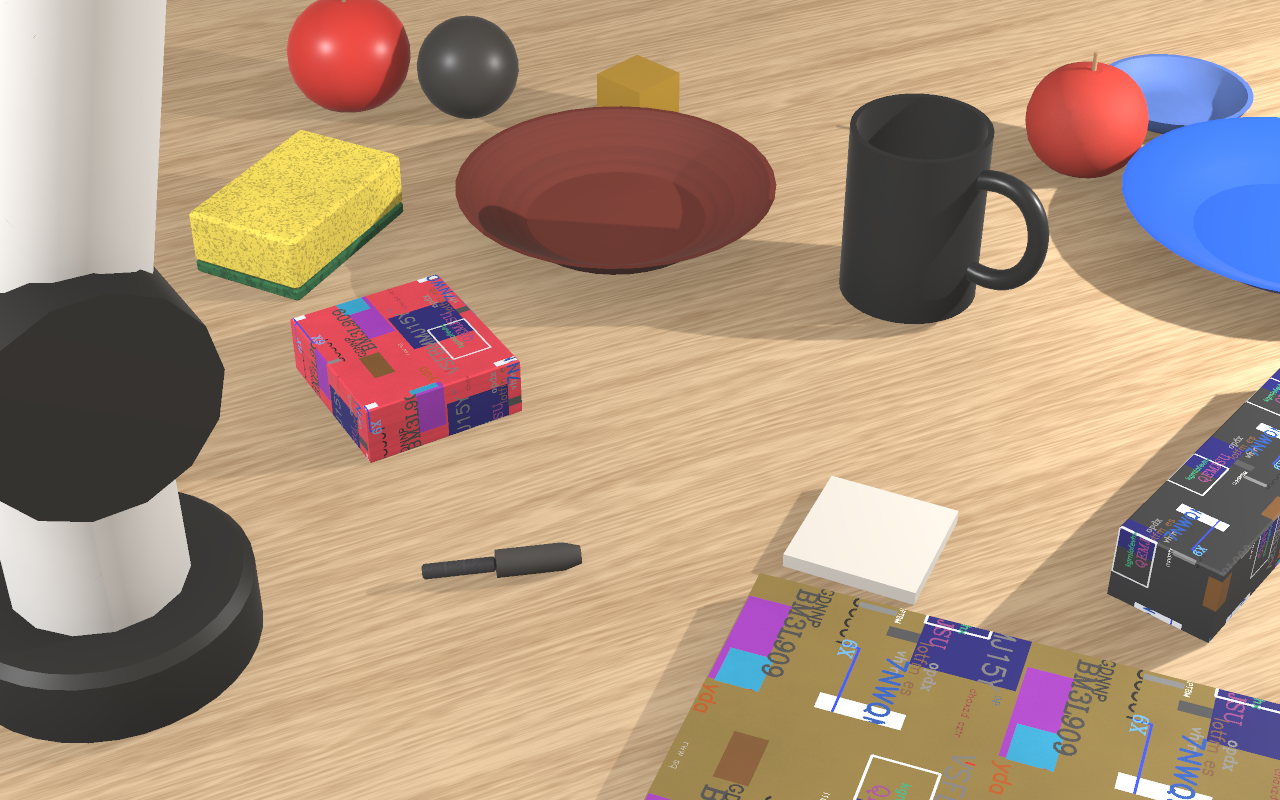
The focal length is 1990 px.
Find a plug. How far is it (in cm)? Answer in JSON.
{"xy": [511, 562], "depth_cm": 80.1}
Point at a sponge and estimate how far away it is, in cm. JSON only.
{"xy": [297, 214], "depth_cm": 97.1}
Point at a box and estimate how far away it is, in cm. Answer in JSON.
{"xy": [406, 367], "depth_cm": 87.7}
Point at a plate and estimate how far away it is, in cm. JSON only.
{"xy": [615, 188], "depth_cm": 105.1}
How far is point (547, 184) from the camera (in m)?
1.052
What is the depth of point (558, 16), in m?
1.227
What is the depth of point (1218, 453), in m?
0.815
